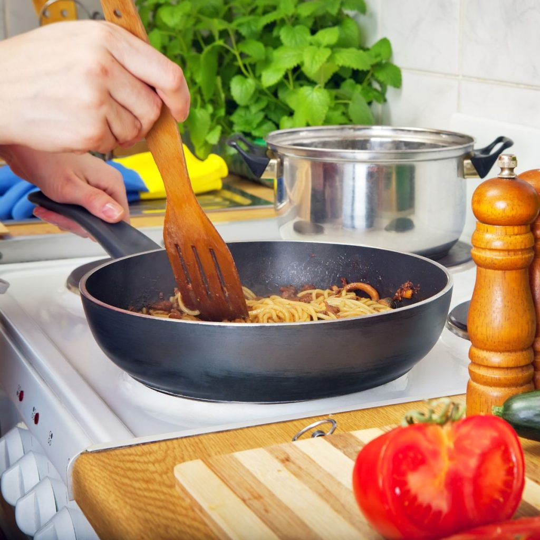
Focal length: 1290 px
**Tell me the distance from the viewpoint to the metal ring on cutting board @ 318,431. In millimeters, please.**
That's 821 millimeters.

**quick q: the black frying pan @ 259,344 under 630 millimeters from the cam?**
Nope.

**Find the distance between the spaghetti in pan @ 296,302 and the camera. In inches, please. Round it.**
Roughly 40 inches.

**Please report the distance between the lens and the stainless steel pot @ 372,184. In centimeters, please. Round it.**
Depth: 117 centimeters.

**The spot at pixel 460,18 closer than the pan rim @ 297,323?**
Nope.

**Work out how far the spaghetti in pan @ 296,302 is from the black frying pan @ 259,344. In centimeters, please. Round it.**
Roughly 19 centimeters in a straight line.

